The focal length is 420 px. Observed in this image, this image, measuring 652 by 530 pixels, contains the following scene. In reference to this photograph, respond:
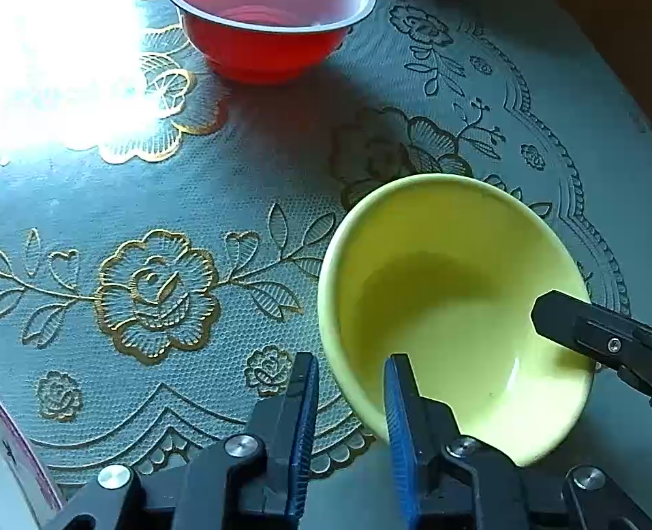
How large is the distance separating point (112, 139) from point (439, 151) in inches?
7.26

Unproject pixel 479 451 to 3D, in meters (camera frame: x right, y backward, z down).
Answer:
(0.032, -0.077, 0.039)

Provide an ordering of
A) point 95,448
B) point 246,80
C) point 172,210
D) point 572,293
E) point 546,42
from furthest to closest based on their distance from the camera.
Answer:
point 546,42 → point 246,80 → point 172,210 → point 572,293 → point 95,448

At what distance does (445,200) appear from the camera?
168 mm

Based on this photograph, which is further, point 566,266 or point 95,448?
point 566,266

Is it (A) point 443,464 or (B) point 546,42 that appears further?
(B) point 546,42

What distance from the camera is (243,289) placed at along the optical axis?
0.575 ft

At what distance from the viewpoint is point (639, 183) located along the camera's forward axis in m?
0.291

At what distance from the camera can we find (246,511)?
66mm

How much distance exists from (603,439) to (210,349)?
0.697 feet

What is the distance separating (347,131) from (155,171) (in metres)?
0.106

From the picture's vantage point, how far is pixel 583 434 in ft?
0.595

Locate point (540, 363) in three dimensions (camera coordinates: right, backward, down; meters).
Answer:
(0.090, -0.158, 0.043)

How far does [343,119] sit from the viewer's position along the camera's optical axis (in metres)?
0.228

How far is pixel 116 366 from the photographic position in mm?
149

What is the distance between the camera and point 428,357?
171 millimetres

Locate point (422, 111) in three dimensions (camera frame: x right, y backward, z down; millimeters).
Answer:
(60, -247, -97)

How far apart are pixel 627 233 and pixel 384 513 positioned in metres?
0.263

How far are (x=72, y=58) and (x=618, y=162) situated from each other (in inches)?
16.85

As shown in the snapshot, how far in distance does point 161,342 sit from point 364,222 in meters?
0.093

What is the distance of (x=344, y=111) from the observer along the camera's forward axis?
0.760ft

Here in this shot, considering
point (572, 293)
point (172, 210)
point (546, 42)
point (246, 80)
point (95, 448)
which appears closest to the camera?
point (95, 448)

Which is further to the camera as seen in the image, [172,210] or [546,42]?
[546,42]
